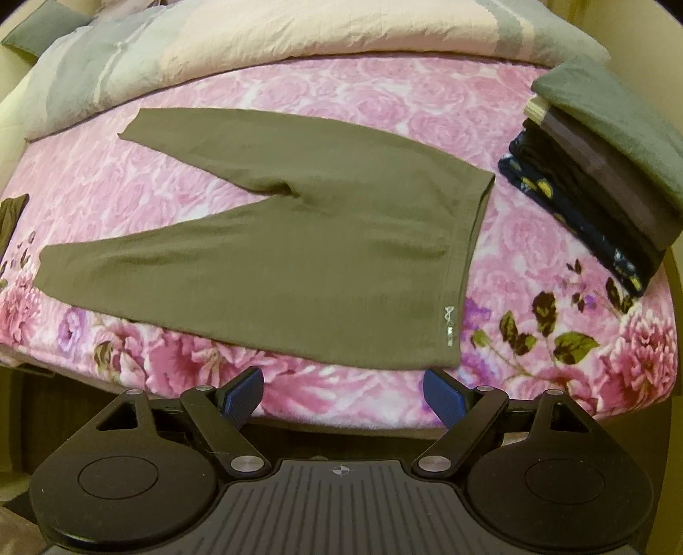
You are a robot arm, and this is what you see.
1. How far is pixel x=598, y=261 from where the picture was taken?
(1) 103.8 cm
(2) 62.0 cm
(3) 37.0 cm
3
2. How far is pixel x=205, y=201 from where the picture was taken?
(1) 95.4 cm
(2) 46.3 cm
2
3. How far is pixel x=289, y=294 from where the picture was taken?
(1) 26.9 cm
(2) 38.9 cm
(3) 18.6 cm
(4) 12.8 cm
2
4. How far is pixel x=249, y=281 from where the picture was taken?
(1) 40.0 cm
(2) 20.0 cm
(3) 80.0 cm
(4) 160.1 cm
1
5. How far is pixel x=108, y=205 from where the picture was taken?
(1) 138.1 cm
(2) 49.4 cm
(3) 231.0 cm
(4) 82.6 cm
2
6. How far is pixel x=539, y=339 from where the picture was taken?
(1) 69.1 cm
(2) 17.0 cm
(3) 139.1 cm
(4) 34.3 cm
4
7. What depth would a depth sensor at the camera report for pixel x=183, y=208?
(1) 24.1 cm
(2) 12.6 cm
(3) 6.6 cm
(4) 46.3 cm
4
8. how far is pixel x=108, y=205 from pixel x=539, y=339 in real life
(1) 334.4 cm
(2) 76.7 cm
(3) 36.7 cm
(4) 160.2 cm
2
